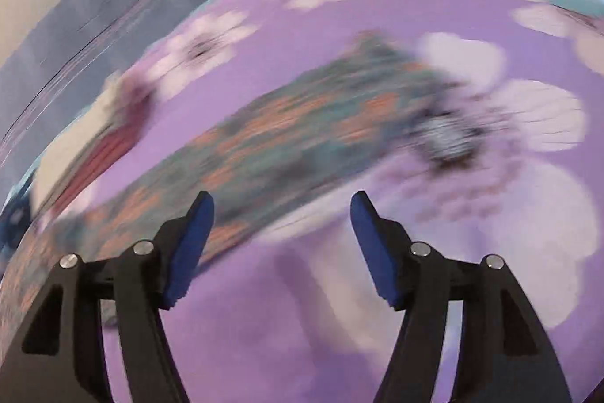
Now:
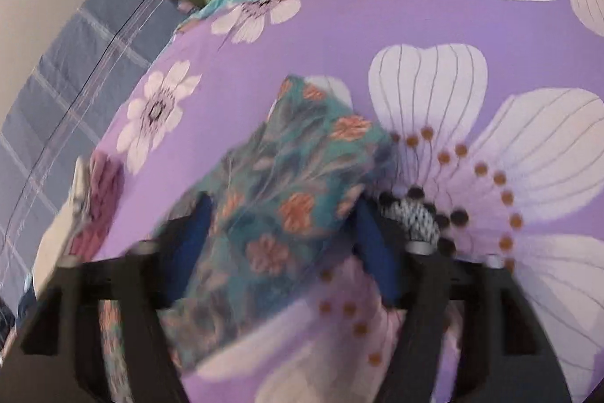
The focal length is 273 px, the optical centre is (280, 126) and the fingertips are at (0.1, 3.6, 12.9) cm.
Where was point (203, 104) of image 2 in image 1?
[254, 50]
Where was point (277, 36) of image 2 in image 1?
[334, 11]
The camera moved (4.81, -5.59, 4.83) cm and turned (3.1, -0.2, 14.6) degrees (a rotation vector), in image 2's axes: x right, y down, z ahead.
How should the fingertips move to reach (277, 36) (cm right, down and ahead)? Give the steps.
In image 1: (334, 11)
Lens distortion: too large to triangulate
Depth by eye ≈ 35.0 cm
Right of the camera ≈ -0.4 cm
Down from the camera ≈ -11.9 cm
From the fingertips = (right, down, depth) − fingertips = (-0.4, -11.9, 35.0) − (0.1, 3.6, 12.9) = (-0.5, -15.5, 22.1) cm
Between the fingers? no
